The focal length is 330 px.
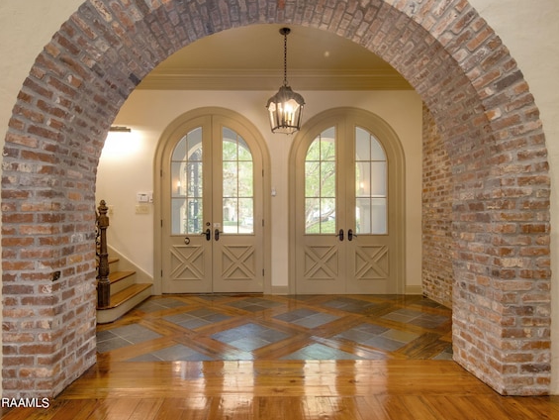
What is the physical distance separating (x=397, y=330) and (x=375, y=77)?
351cm

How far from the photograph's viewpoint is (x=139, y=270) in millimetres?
4926

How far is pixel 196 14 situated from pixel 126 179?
3.26m

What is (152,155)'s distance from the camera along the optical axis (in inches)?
195

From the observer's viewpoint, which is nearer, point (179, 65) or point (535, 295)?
point (535, 295)

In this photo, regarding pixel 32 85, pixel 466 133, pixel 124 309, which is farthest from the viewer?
pixel 124 309

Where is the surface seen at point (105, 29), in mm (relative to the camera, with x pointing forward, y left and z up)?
(2092, 1095, 1134)

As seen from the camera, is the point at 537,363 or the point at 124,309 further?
the point at 124,309

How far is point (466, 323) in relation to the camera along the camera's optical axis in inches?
99.9

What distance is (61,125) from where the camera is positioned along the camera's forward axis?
7.08 feet

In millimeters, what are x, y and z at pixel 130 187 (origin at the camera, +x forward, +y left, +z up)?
(4950, 2224, 331)

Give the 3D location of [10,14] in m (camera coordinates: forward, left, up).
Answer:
(2.11, 1.71, 1.24)

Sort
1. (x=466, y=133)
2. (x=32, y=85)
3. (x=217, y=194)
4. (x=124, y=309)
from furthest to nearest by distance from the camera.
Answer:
(x=217, y=194) > (x=124, y=309) > (x=466, y=133) > (x=32, y=85)

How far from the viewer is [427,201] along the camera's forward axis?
4.81m

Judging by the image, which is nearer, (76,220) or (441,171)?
(76,220)

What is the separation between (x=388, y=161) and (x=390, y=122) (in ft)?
1.95

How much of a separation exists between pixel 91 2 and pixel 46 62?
46cm

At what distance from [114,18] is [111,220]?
11.5 feet

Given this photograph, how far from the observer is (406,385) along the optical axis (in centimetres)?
231

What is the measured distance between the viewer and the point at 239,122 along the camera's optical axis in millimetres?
4979

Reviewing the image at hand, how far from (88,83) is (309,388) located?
2.53 m

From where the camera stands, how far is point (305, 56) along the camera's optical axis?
4.43 metres

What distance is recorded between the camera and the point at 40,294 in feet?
7.00
